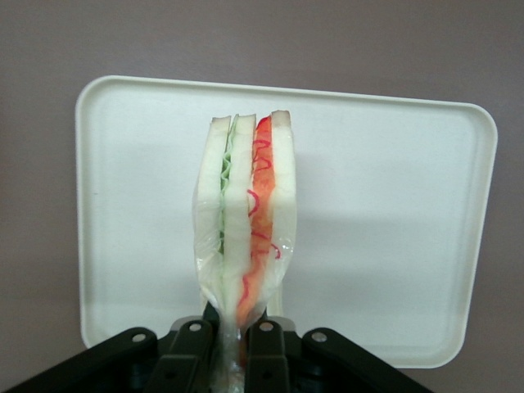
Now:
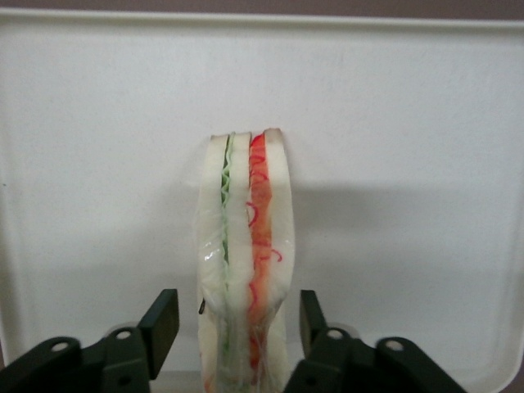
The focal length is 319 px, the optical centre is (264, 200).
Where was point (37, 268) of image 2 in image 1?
[111, 257]
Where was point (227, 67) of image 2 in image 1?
hidden
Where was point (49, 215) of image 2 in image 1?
[125, 218]
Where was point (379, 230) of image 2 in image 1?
[365, 239]
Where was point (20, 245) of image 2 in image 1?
[101, 239]
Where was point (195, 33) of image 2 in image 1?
[242, 96]
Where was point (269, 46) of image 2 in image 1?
[293, 107]
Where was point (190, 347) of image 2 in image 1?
hidden
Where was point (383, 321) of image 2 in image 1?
[366, 308]
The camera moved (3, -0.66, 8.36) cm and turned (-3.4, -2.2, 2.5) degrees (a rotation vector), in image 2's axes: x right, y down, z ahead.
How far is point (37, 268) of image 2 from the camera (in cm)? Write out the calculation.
In image 1: (111, 257)
Lens distortion: small
Corrected for the turn = (111, 257) rotated by (3.4, 2.2, -2.5) degrees = (129, 243)
Shift in x = 129 - 37 = 92 px
Pixels from centre = 129 - 264 = -135 px
Depth = (focal length · move right - pixels from centre · move ahead) / shift = (319 · 3 - (-135) · 8.36) / 92 = (957 - (-1128.6)) / 92 = 2085.6 / 92 = 22.7 cm
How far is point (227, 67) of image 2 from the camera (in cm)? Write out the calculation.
In image 1: hidden, so can't triangulate
Estimated depth ≈ 20.1 cm
